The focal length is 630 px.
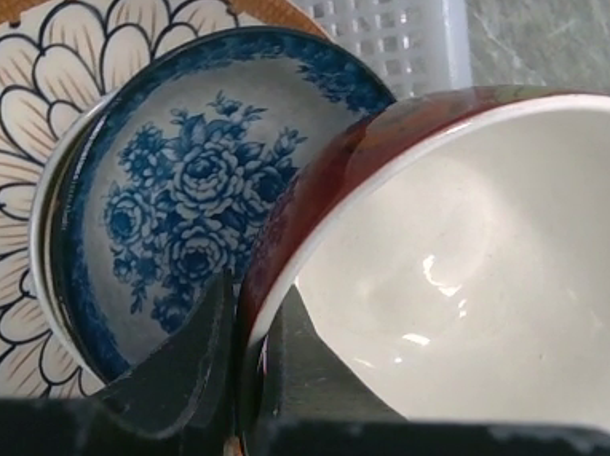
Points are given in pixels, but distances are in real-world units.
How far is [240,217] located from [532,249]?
9.8 cm

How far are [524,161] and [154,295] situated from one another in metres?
0.122

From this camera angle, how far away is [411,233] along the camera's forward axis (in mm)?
178

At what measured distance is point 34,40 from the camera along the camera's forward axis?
0.220 m

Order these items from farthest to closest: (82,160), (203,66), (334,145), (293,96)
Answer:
1. (293,96)
2. (203,66)
3. (82,160)
4. (334,145)

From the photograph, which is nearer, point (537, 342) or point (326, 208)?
point (326, 208)

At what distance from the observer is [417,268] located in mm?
183

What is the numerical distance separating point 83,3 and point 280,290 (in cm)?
16.6

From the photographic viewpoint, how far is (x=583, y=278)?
0.566ft

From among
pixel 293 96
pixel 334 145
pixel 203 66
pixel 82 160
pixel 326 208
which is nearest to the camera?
pixel 326 208

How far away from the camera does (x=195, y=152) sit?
208mm

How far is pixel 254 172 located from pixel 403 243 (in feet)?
0.217

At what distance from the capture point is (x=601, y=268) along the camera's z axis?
16.9 cm

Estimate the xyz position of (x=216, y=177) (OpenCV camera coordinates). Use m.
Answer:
(-0.031, -0.017, 0.215)

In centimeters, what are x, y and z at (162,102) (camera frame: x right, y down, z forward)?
(-4.2, -3.7, 18.2)

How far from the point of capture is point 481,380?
18.1 centimetres

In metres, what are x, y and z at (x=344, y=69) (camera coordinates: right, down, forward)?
(0.012, -0.048, 0.187)

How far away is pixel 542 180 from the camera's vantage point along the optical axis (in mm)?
164

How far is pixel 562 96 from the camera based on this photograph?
0.110 m

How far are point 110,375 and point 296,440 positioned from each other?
146 millimetres

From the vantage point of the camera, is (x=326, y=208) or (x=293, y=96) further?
(x=293, y=96)

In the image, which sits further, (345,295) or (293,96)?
(293,96)
